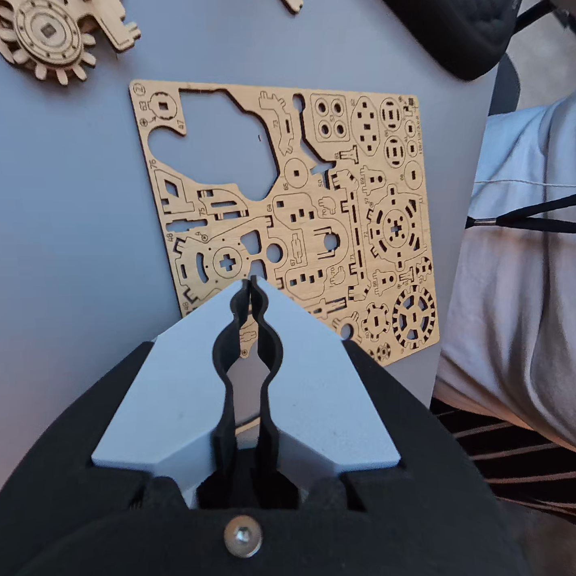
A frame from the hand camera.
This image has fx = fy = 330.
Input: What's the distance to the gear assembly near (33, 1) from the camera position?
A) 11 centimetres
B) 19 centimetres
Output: A
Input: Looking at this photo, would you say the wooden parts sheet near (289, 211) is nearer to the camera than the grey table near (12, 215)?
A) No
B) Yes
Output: A
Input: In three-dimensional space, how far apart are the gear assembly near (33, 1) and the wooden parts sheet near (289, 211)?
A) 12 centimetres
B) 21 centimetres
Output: A
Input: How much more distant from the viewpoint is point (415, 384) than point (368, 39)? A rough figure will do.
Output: 3 centimetres
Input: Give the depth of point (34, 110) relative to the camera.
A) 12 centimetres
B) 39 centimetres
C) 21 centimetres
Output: A
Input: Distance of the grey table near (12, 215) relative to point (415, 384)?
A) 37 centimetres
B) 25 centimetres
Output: B
